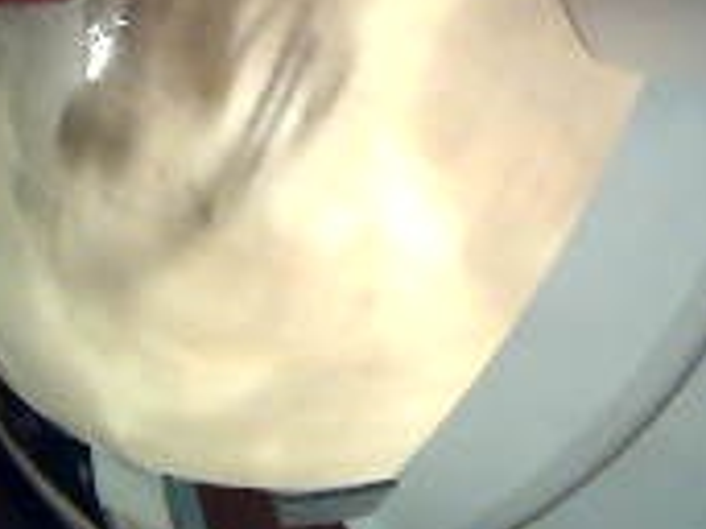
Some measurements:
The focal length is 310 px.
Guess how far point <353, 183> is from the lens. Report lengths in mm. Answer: I'd estimate 153 millimetres.
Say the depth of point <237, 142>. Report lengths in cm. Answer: 13.0 centimetres from the camera.
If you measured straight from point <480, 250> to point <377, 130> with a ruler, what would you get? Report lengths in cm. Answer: Around 11.4 centimetres.
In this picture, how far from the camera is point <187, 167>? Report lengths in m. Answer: Its depth is about 0.133 metres.
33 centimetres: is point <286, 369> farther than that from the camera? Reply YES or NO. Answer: NO
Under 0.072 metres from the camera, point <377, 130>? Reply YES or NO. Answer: NO
